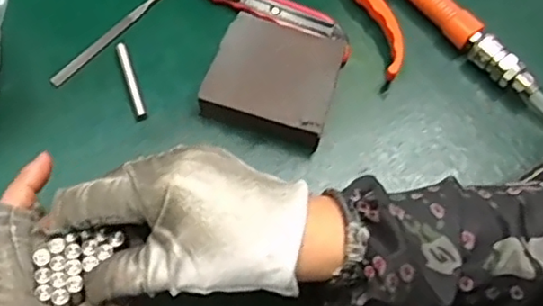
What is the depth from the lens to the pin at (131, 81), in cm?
39.9
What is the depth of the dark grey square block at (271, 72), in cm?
39.5
